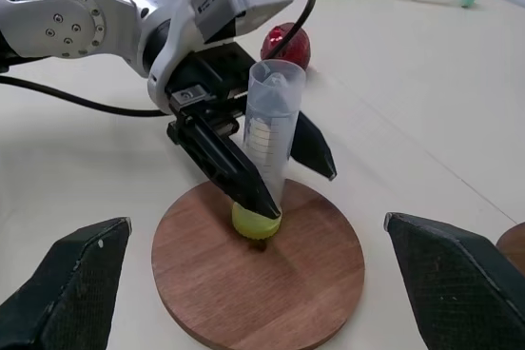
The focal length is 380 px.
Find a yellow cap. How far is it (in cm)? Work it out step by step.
Position in the image: (257, 221)
Endpoints: (232, 218), (277, 228)
Span in pixels = sqrt((277 - 232)**2 + (228 - 218)**2) = 46 px
Actual span ~ 3.1 cm
Depth = focal length * actual span / span in pixels = 380 * 3.1 / 46 = 25.6 cm
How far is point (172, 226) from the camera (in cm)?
26.6
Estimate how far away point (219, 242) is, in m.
0.26
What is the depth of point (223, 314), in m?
0.23
